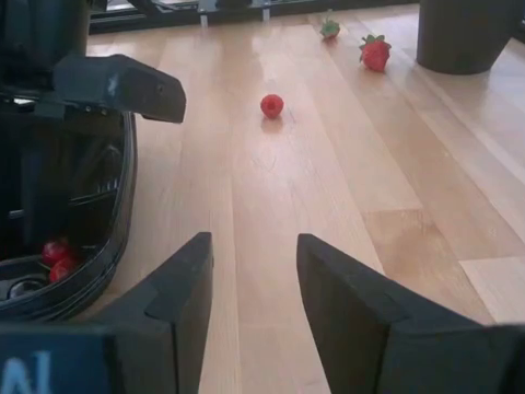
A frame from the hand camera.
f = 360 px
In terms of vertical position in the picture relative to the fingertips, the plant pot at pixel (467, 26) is further up.
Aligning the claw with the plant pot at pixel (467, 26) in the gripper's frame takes 24 centimeters to the right and 9 centimeters up.
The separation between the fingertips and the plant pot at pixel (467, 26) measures 40 centimeters.
